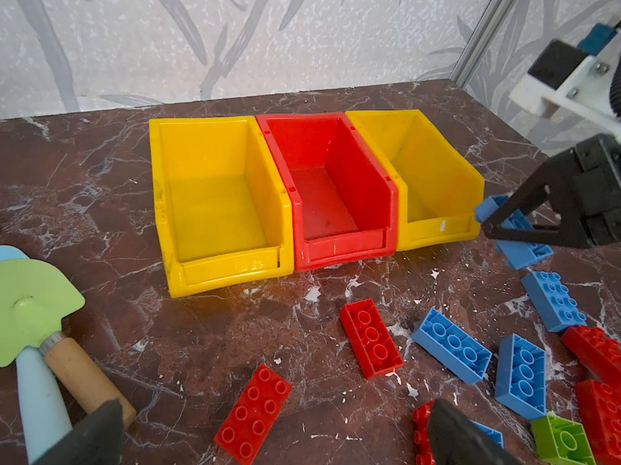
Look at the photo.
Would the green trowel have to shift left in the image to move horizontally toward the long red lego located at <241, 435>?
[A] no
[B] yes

A

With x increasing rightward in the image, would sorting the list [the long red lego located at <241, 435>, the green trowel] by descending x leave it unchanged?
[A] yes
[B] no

A

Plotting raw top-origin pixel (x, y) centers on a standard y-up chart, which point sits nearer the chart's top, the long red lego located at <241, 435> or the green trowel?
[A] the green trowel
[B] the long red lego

B

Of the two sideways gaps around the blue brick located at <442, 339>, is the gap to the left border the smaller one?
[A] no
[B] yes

A

